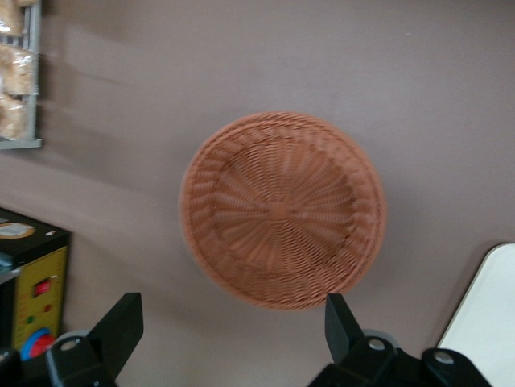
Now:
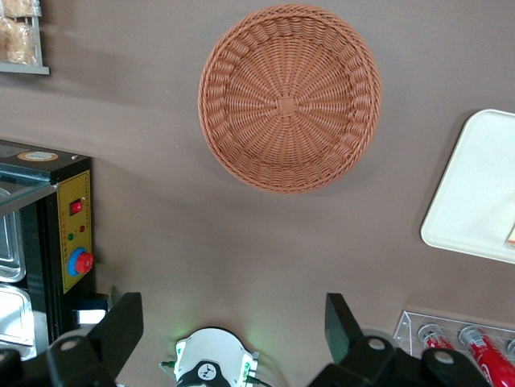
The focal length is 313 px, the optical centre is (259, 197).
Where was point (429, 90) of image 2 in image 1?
[444, 212]
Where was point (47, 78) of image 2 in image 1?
[39, 150]
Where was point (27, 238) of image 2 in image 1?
out of view
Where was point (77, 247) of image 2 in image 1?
[38, 329]
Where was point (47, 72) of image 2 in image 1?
[38, 145]
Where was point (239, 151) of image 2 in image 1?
[222, 252]
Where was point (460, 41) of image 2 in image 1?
[483, 165]
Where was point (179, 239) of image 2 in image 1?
[152, 331]
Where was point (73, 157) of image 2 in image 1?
[49, 233]
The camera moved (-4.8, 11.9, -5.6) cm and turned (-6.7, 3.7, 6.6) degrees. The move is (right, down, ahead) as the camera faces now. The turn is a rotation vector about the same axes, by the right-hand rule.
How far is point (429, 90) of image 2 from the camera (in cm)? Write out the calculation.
Same point in image 1: (444, 212)
Lens distortion: small
Without the rotation = (444, 212) rotated by (6.7, -3.7, -6.6) degrees = (417, 156)
Disparity in y = 156 - 90 = 66 px
Pixels from centre = 156 - 197 = -41 px
Depth = (focal length * move down - pixels from centre * move ahead) / disparity = (313 * 11.9 - (-41) * (-5.6)) / 66 = (3724.7 - 229.6) / 66 = 3495.1 / 66 = 53.0 cm
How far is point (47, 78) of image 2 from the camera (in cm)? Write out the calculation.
Same point in image 1: (39, 150)
Lens distortion: small
Without the rotation = (39, 150) rotated by (6.7, -3.7, -6.6) degrees = (-4, 137)
Disparity in y = 137 - 78 = 59 px
Pixels from centre = 137 - 197 = -60 px
Depth = (focal length * move down - pixels from centre * move ahead) / disparity = (313 * 11.9 - (-60) * (-5.6)) / 59 = (3724.7 - 336) / 59 = 3388.7 / 59 = 57.4 cm
